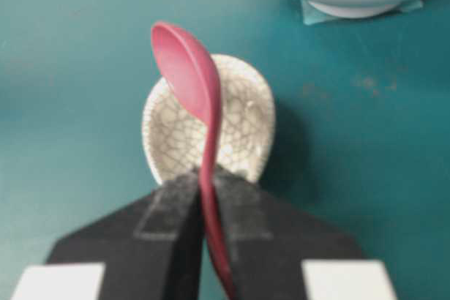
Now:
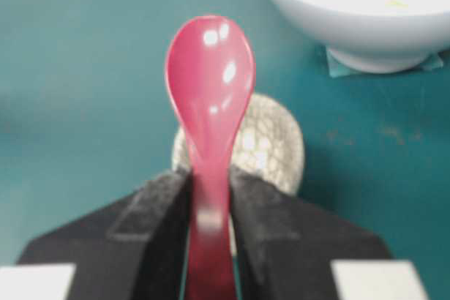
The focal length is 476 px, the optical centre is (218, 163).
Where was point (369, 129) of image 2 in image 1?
[344, 81]
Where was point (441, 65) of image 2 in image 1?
[420, 6]
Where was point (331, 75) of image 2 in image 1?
[306, 22]
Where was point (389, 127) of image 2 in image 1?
[365, 78]
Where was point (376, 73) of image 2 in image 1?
[353, 18]
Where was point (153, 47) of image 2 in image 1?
[121, 0]
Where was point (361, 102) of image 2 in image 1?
[336, 51]
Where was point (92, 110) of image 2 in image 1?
[63, 73]
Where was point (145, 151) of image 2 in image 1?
[119, 116]
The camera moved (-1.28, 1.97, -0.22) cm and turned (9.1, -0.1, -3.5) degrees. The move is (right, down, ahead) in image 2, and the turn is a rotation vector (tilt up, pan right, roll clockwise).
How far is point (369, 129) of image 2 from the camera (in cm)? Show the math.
Match in image 1: (344, 81)
Lens distortion: small
With the camera's turn undone = (344, 81) rotated by (-9.1, 0.1, 3.5) degrees = (346, 165)
Disparity in y = 165 - 129 = 36 px
Pixels from centre = 165 - 163 = 2 px
Depth = (focal length × move down - pixels from centre × move ahead) / disparity = (476 × 1.97 - 2 × (-0.22)) / 36 = (937.72 - (-0.44)) / 36 = 938.16 / 36 = 26.1 cm
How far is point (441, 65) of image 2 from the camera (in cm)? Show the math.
Match in image 1: (420, 6)
Lens distortion: small
With the camera's turn undone = (420, 6) rotated by (-9.1, 0.1, 3.5) degrees = (420, 98)
Disparity in y = 98 - 65 = 33 px
Pixels from centre = 98 - 163 = -65 px
Depth = (focal length × move down - pixels from centre × move ahead) / disparity = (476 × 1.97 - (-65) × (-0.22)) / 33 = (937.72 - 14.3) / 33 = 923.42 / 33 = 28.0 cm
